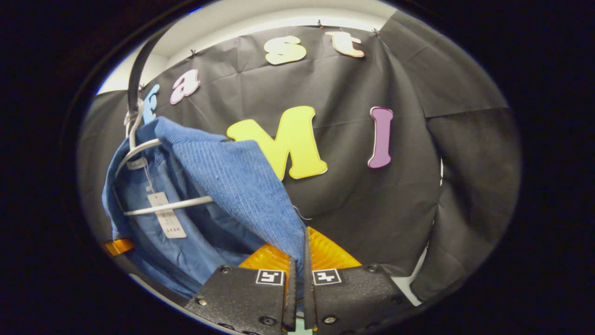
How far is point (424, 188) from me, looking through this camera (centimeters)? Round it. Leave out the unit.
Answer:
55
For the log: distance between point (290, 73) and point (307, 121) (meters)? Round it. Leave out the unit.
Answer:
0.29
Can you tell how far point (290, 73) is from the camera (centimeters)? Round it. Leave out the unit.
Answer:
52
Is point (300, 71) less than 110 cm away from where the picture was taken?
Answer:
Yes.
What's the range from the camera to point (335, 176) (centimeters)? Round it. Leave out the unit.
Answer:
55
